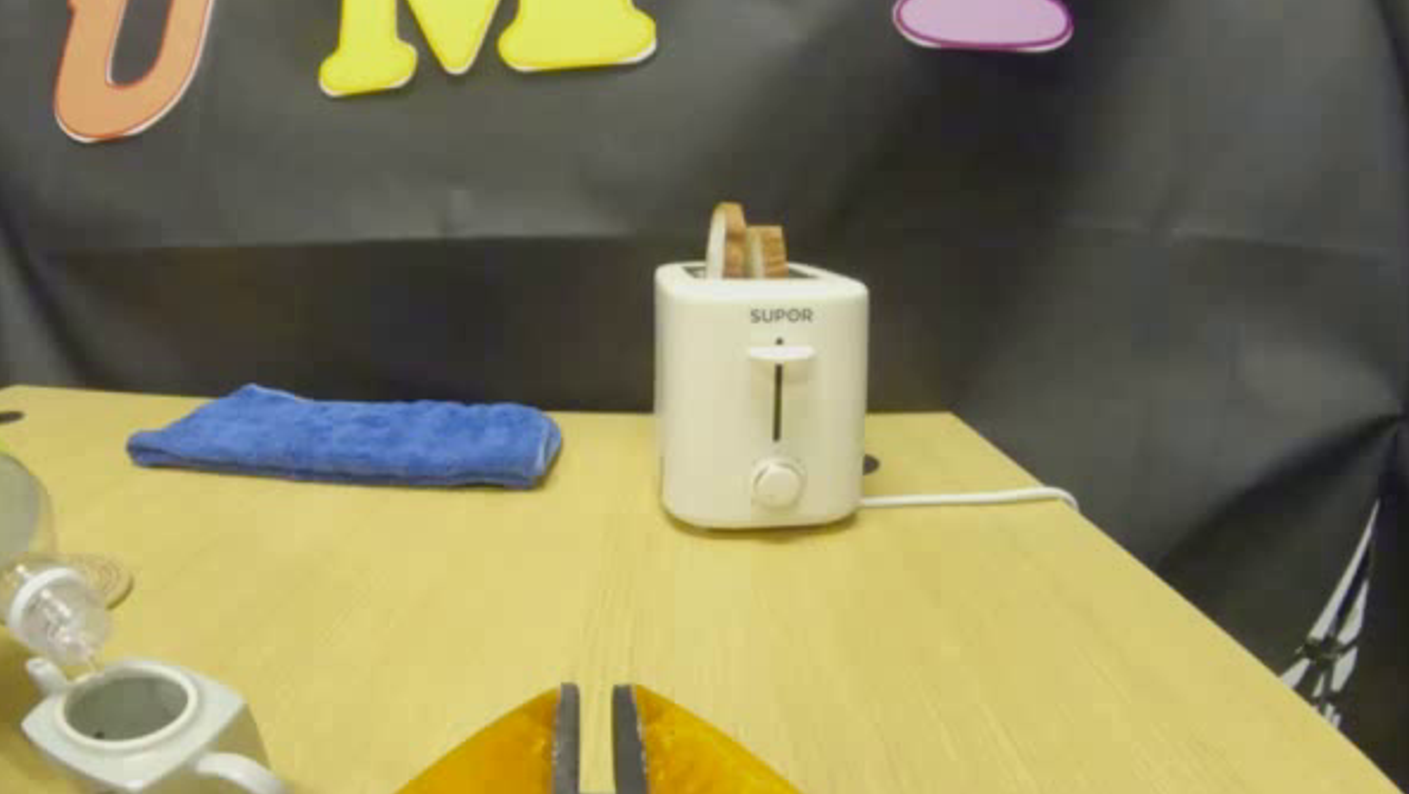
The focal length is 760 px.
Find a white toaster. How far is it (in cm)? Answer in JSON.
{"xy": [761, 338], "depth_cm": 41.6}
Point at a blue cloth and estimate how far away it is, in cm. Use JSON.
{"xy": [276, 433], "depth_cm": 58.1}
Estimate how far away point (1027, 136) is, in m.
0.535
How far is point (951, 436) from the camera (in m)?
0.608
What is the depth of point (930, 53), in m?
0.534
